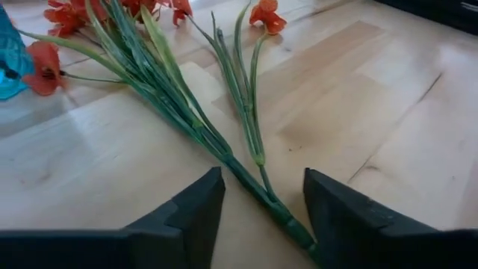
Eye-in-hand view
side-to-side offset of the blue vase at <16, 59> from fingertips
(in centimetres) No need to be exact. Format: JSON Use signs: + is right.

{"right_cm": -13}

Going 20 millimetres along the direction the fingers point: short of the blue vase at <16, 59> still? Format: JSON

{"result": true}

